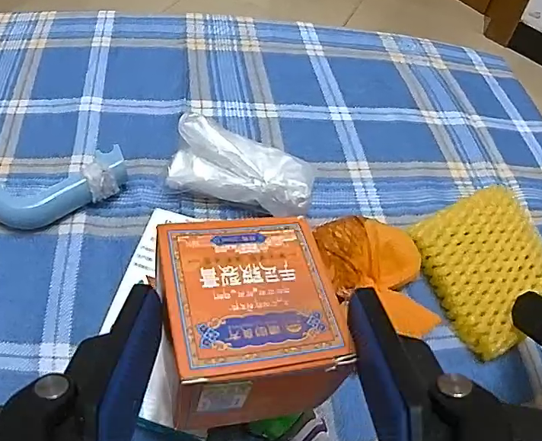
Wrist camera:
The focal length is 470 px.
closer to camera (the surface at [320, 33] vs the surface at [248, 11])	surface at [320, 33]
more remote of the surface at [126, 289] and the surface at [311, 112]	surface at [311, 112]
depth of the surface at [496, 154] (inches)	11.4
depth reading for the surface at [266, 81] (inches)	11.6
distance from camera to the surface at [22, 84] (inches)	10.1
